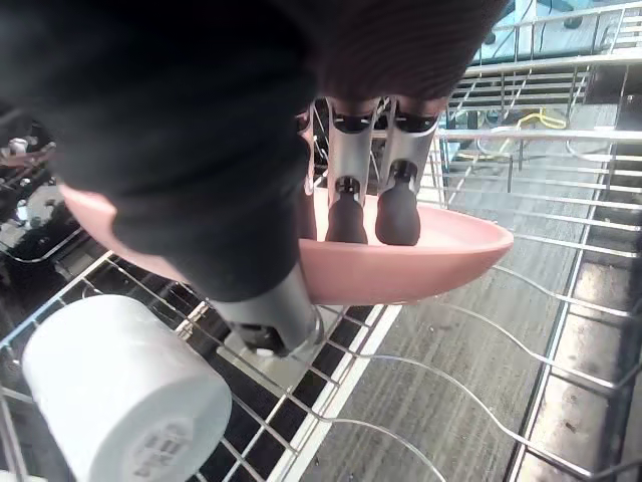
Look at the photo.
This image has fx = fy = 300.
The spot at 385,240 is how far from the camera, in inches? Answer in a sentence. In camera coordinates, the spot at 385,240 has a depth of 5.5 in.
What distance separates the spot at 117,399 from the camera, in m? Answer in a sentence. In camera coordinates, the spot at 117,399 has a depth of 0.140 m.
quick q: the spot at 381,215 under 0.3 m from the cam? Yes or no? Yes.
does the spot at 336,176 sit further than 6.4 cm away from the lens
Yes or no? Yes.
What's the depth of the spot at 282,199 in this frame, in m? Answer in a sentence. From the viewpoint of this photo, the spot at 282,199 is 0.068 m away.
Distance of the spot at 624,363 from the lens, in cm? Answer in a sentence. The estimated depth of the spot at 624,363 from the camera is 16.7 cm.
